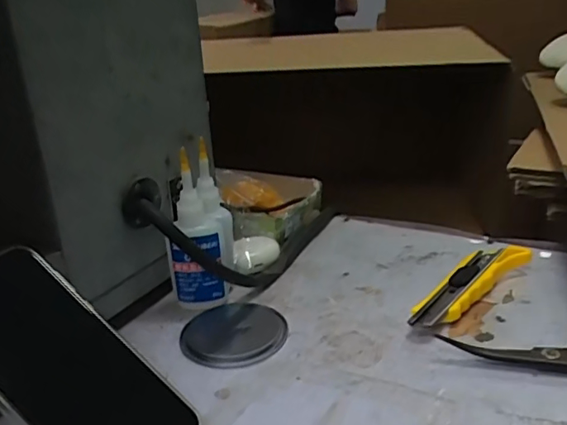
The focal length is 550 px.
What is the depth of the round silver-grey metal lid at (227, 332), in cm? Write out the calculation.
Edges: (179, 344), (288, 329)
Physical span across the view ≈ 8.6 cm
Span in the image = √((288 − 179)² + (344 − 329)²) = 110 px
Distance from the camera = focal length × physical span ÷ span in the image = 550 × 8.6 ÷ 110 = 43.0 cm
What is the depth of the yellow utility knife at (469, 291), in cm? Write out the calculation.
Edges: (417, 325), (515, 245)
Physical span across the view ≈ 10.4 cm
Span in the image = √((515 − 417)² + (325 − 245)²) = 127 px
Distance from the camera = focal length × physical span ÷ span in the image = 550 × 10.4 ÷ 127 = 45.0 cm
